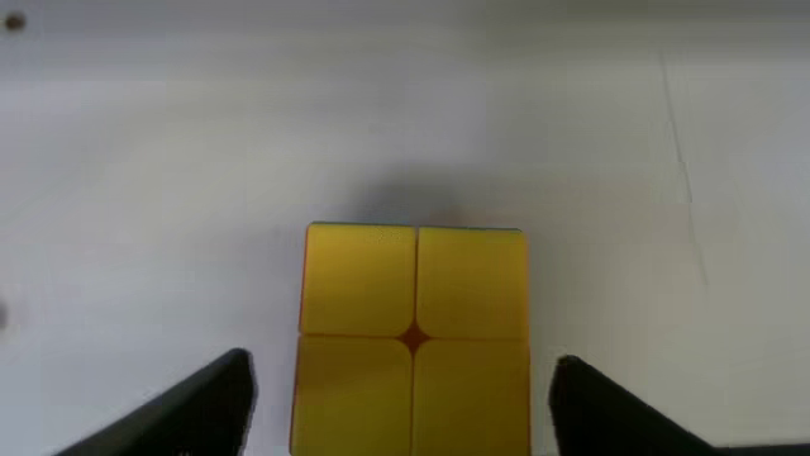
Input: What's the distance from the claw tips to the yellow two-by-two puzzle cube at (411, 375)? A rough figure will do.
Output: ~0.01 metres
